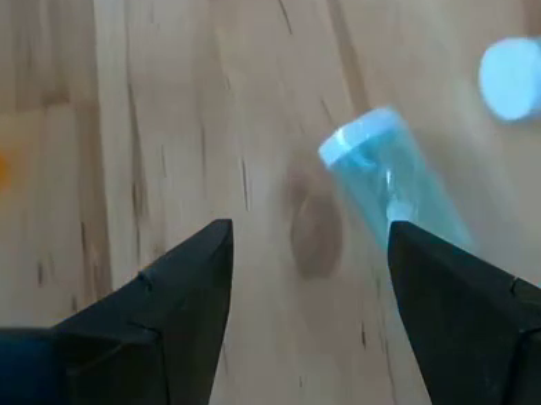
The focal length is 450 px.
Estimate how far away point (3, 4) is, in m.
0.172
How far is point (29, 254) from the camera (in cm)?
14.3
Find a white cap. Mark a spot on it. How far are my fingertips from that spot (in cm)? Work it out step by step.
Where the fingertips would meet: at (320, 242), depth ≈ 11.0 cm
White cap: at (516, 72), depth ≈ 14.7 cm
Ahead = object depth - fingertip depth = 14.7 - 11.0 = 3.7 cm
Right of the fingertips ≈ 6.8 cm
Down from the fingertips ≈ -5.0 cm
Straight-line distance = sqrt(ahead^2 + right^2 + down^2) = sqrt(3.7^2 + 6.8^2 + (-5.0)^2) = 9.2 cm
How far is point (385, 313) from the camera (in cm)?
14.0
